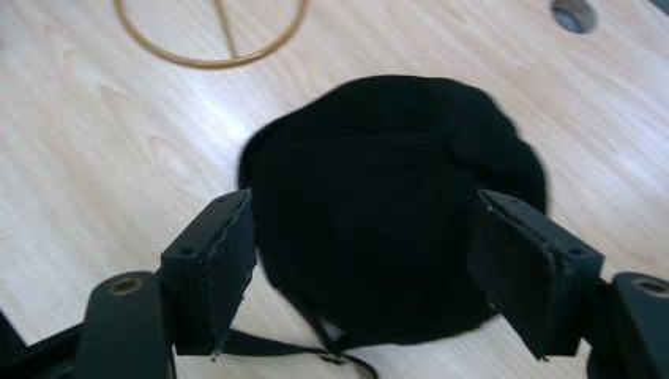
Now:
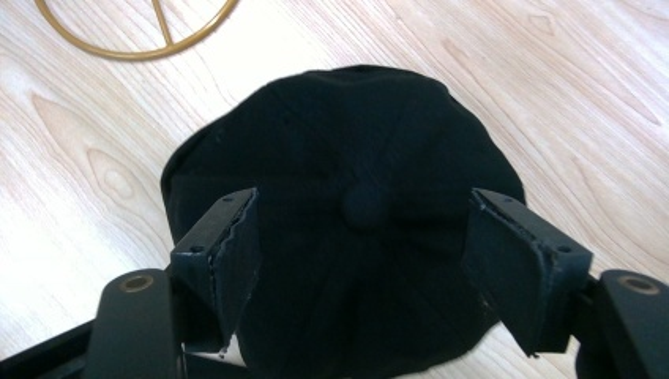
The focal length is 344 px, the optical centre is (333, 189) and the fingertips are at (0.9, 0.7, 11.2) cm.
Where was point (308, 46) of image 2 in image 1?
[352, 72]
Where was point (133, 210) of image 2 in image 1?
[190, 194]
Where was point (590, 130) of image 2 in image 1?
[571, 153]
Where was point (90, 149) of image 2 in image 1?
[154, 137]
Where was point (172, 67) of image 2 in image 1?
[235, 76]
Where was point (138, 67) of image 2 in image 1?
[204, 73]
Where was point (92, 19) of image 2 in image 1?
[166, 31]
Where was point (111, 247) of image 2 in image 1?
[164, 227]
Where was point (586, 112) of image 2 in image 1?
[566, 140]
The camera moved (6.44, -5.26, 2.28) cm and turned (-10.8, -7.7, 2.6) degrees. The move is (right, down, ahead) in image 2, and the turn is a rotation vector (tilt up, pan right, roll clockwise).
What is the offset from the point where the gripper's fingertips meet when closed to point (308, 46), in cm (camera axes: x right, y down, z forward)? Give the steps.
Match in image 1: (352, 72)
Lens distortion: small
Corrected for the turn = (352, 72) rotated by (10.8, 7.7, -2.6) degrees = (395, -11)
Shift in x = 395 - 308 = 87 px
Pixels from centre = 395 - 333 = 62 px
Depth = (focal length * move right - pixels from centre * move ahead) / shift = (344 * 6.44 - 62 * 2.28) / 87 = (2215.36 - 141.36) / 87 = 2074 / 87 = 23.8 cm
Right of the camera = (x - centre x) * depth / focal length = (308 - 333) * 23.8 / 344 = -1.7 cm
Down from the camera = (y - centre y) * depth / focal length = (46 - 189) * 23.8 / 344 = -9.9 cm
From the fingertips = (right, down, depth) - fingertips = (-1.7, -9.9, 23.8) - (0.9, 0.7, 11.2) = (-2.6, -10.6, 12.6) cm
Would the fingertips close on that exact spot? no
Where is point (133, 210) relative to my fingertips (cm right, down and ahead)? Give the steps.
Match in image 1: (190, 194)
Lens distortion: small
Corrected for the turn = (190, 194) rotated by (10.8, 7.7, -2.6) degrees = (239, 135)
Shift in x = 239 - 133 = 106 px
Pixels from centre = 239 - 333 = -94 px
Depth = (focal length * move right - pixels from centre * move ahead) / shift = (344 * 6.44 - (-94) * 2.28) / 106 = (2215.36 - (-214.32)) / 106 = 2429.68 / 106 = 22.9 cm
Right of the camera ~ -13.5 cm
Down from the camera ~ 1.5 cm
From the fingertips = (right, down, depth) - fingertips = (-13.5, 1.5, 22.9) - (0.9, 0.7, 11.2) = (-14.4, 0.8, 11.7) cm
Would the fingertips close on that exact spot? no
